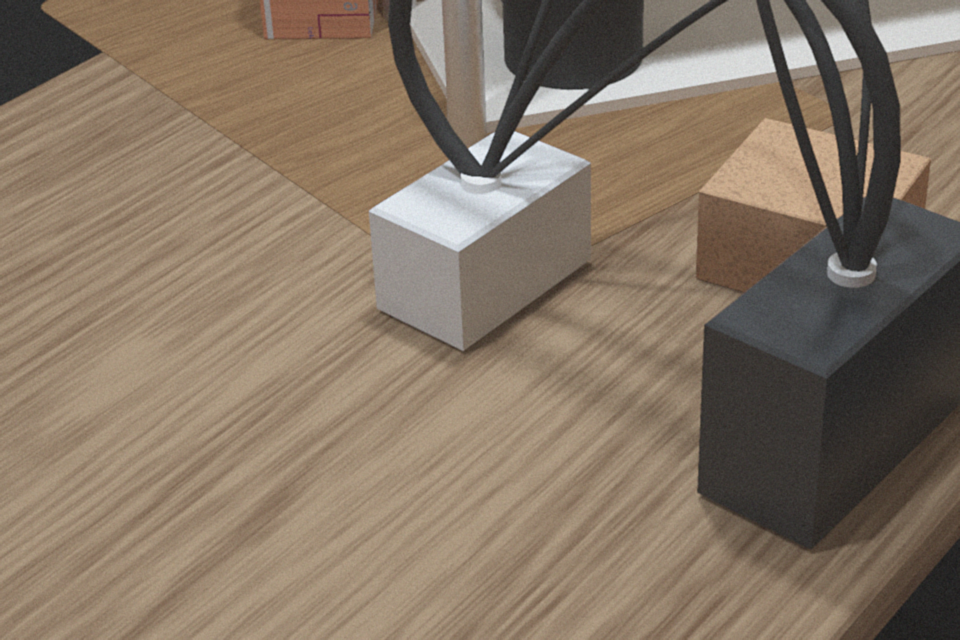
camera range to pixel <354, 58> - 110 cm
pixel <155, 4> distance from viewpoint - 117 cm
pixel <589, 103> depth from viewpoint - 104 cm
